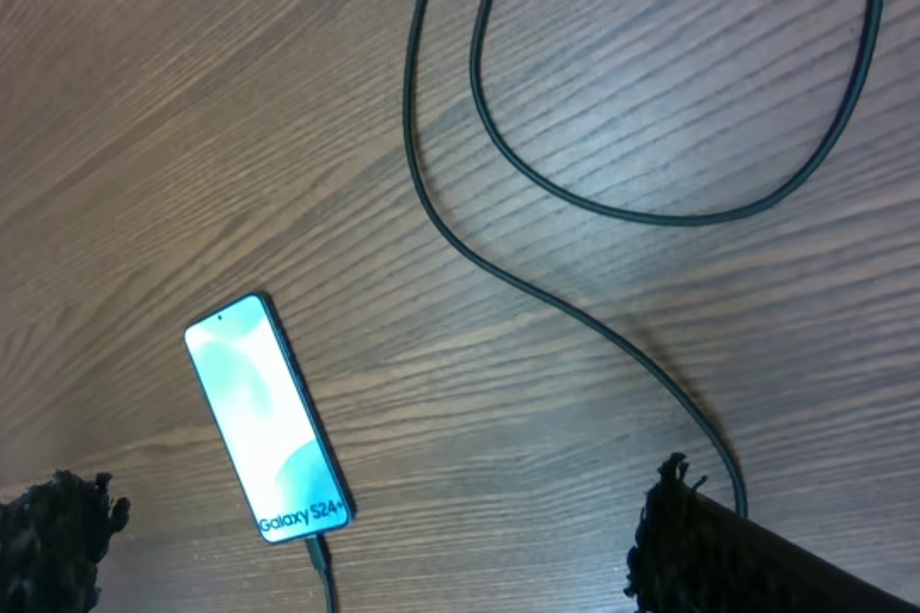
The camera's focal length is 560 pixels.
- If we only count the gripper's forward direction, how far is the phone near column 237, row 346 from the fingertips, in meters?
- 0.247 m more.
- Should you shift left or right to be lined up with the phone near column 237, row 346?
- The phone near column 237, row 346? left.
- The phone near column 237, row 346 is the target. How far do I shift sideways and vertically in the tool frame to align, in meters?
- It's 0.094 m to the left and 0.105 m down in the gripper's frame.
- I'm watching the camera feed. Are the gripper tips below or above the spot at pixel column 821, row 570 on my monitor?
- In the image, the gripper tips are above the spot at pixel column 821, row 570.
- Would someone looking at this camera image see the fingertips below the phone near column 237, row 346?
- Yes.
